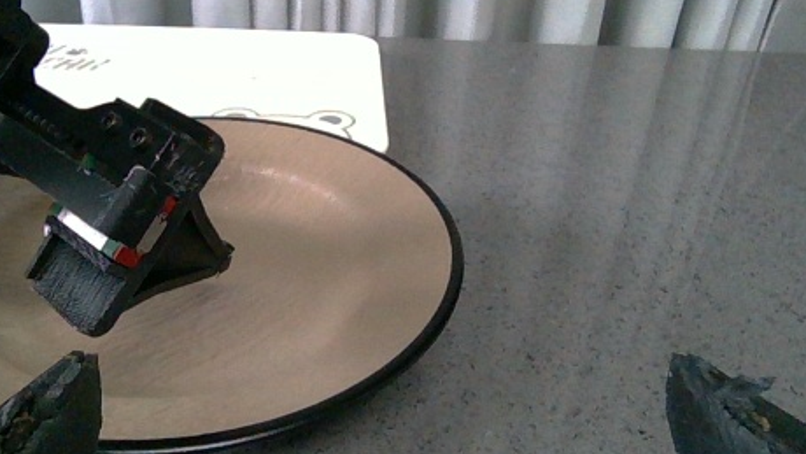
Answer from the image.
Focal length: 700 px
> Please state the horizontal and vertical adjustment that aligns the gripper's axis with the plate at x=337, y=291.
right by 2 millimetres, down by 98 millimetres
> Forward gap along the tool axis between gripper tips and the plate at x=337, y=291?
154 millimetres
